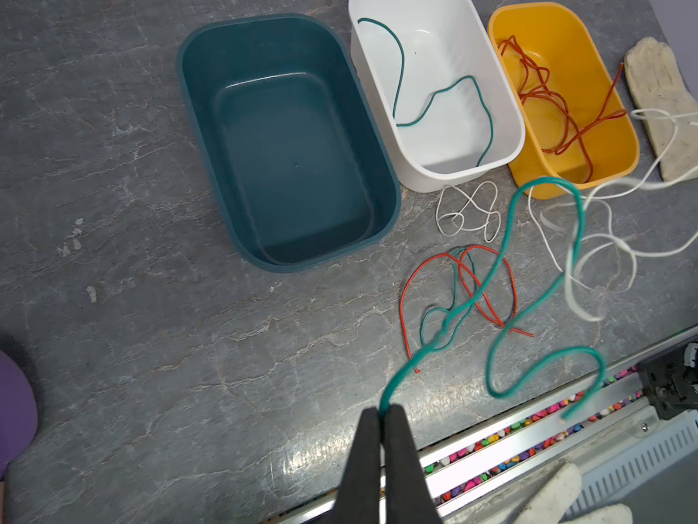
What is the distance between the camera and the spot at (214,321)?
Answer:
12.2 in.
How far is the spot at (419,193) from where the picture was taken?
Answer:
14.4 in.
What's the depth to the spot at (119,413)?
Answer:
11.3 in.
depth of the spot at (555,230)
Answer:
15.0 in.
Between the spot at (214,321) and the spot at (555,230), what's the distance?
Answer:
17.2 in.
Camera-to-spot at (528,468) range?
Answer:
12.7 in.
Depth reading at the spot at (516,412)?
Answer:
13.1 in.
